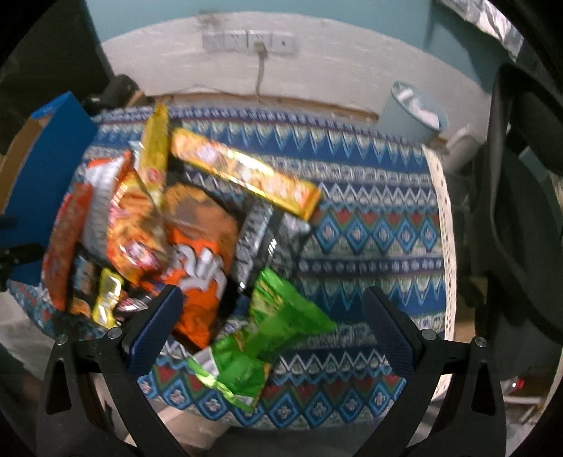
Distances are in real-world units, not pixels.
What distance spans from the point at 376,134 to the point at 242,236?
0.252 m

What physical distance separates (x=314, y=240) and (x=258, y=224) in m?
0.073

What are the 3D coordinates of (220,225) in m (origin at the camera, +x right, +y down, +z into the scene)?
(-0.047, -0.002, 0.193)

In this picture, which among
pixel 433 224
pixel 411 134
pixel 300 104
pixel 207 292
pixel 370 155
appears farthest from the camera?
pixel 300 104

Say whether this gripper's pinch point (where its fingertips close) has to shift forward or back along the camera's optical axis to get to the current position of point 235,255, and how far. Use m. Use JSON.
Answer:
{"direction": "forward", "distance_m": 0.080}

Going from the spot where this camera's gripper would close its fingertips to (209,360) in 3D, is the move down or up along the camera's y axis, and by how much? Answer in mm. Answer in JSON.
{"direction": "down", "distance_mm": 84}

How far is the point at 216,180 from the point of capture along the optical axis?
0.272m

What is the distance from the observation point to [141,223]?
0.147 metres

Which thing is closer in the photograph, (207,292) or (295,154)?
(207,292)

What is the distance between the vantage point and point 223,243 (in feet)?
0.618

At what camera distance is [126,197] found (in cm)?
14.5

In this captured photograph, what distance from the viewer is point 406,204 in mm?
256

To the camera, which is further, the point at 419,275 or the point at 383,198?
the point at 383,198

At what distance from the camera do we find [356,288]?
0.231m

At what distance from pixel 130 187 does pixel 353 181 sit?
0.848 ft

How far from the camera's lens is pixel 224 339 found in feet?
0.586

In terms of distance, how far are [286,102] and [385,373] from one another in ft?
3.092

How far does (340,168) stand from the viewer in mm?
281

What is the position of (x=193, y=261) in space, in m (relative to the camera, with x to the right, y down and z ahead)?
(-0.065, 0.028, 0.167)

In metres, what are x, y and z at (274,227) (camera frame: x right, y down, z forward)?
(0.002, 0.000, 0.220)

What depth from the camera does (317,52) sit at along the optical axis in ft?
1.881

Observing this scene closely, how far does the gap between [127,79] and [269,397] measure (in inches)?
45.95

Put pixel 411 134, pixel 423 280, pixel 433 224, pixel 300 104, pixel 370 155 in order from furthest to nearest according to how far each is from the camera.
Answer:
pixel 300 104 → pixel 411 134 → pixel 370 155 → pixel 433 224 → pixel 423 280

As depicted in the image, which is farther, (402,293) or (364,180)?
(364,180)

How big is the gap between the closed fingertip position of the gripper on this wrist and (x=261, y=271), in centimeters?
7.4

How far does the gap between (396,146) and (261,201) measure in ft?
0.753

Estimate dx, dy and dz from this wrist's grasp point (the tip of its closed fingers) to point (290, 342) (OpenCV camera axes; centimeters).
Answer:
(1.3, 5.4, 2.5)
